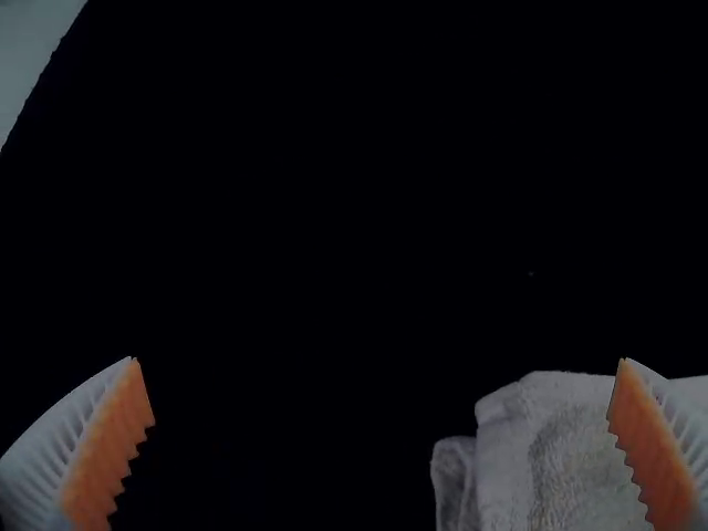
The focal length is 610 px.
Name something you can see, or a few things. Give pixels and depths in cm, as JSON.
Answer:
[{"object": "towel", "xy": [564, 454], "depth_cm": 19.3}]

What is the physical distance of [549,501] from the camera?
18.0 centimetres

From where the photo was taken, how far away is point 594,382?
219 millimetres

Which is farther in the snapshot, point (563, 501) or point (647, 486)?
point (563, 501)

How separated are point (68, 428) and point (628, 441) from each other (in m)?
0.112

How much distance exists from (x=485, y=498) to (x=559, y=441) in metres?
0.037

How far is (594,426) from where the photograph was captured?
20.2 cm

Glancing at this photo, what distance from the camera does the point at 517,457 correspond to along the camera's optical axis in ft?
0.624

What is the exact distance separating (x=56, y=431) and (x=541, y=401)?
167 mm

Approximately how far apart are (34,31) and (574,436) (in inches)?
22.28

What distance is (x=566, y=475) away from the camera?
0.187 meters

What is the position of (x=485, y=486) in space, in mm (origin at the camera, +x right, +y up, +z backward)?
(31, -66, -181)

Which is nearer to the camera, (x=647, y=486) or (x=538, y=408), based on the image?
(x=647, y=486)

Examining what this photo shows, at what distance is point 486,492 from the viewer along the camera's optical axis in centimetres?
17.9

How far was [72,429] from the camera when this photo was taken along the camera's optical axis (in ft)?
0.313

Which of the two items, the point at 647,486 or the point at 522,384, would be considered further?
the point at 522,384

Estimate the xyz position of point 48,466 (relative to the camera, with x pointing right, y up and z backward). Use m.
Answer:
(-0.059, -0.033, -0.085)

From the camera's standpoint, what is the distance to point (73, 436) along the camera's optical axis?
9.4 centimetres
